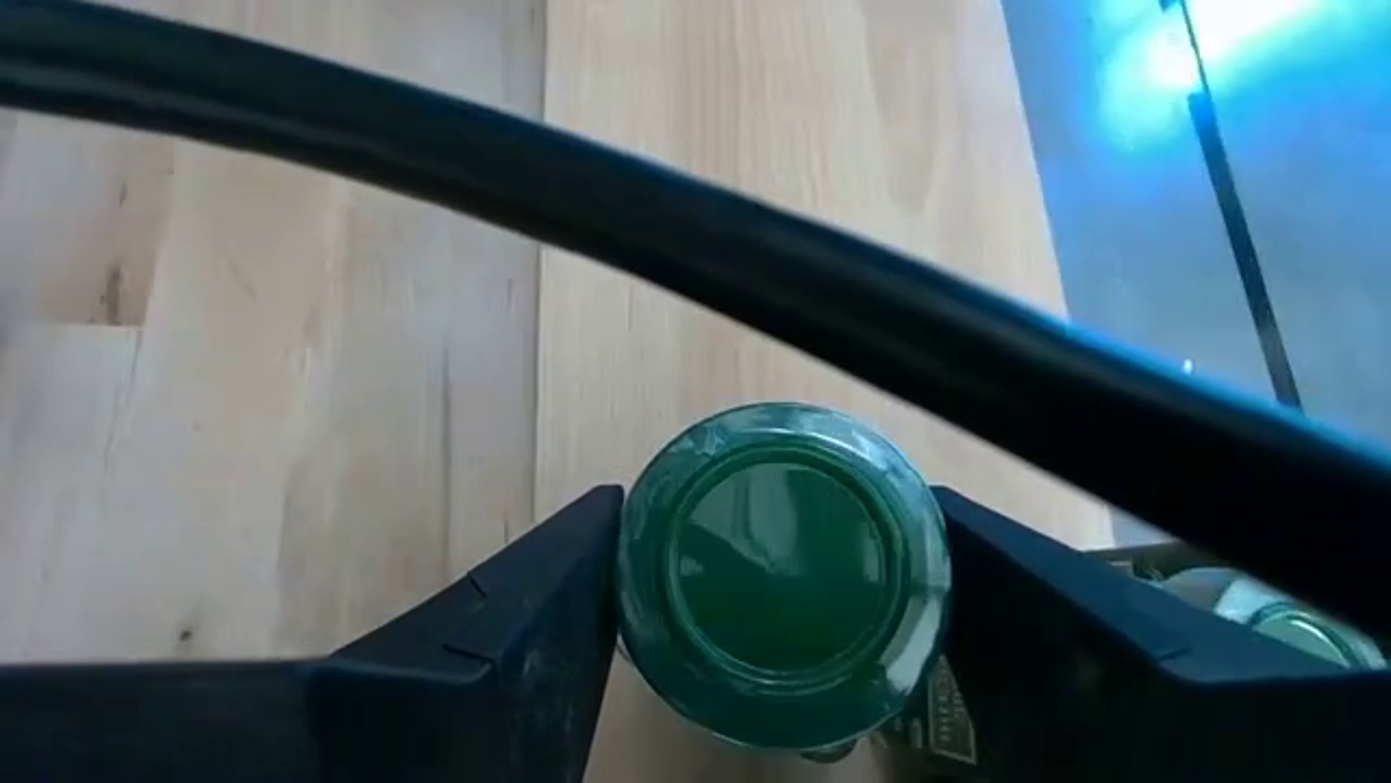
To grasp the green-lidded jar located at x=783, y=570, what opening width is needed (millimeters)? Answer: 42 millimeters
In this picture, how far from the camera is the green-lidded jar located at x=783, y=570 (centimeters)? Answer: 8.8 centimeters
